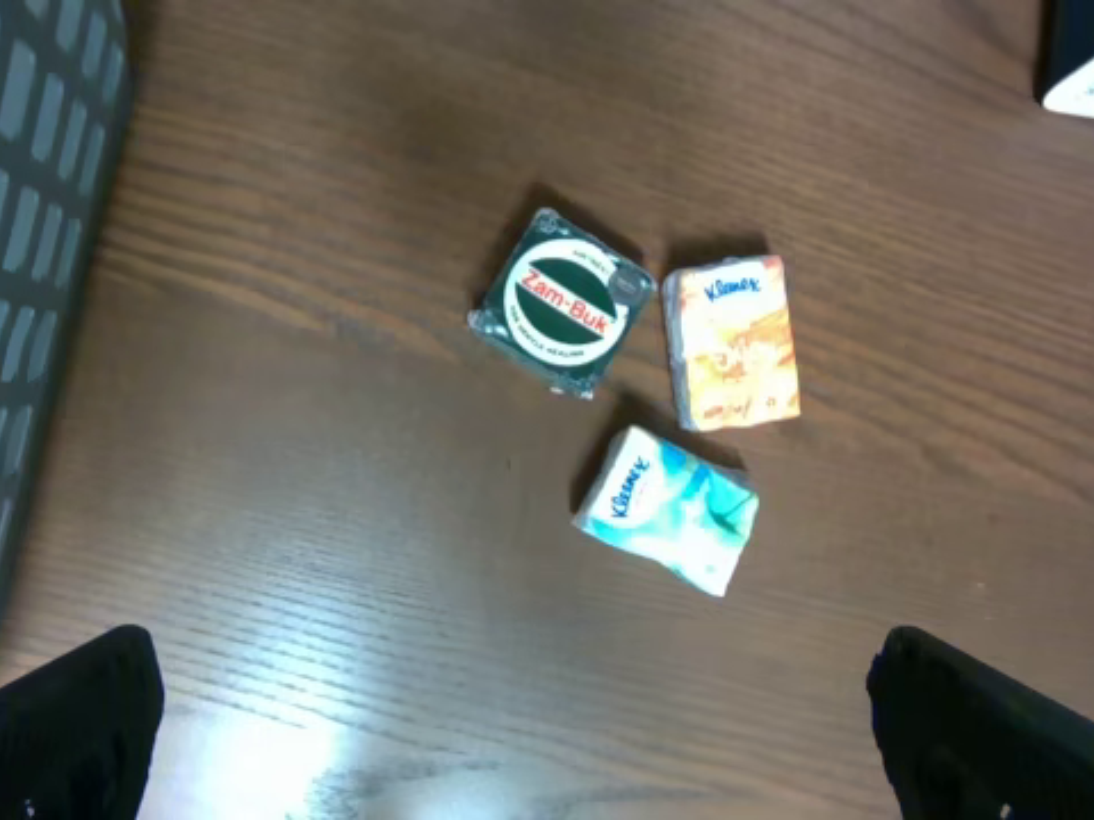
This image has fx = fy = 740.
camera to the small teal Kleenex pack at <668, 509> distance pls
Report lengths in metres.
0.322 metres
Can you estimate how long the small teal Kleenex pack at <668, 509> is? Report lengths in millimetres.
73 millimetres
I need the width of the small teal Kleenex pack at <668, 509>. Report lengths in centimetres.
4.8 centimetres
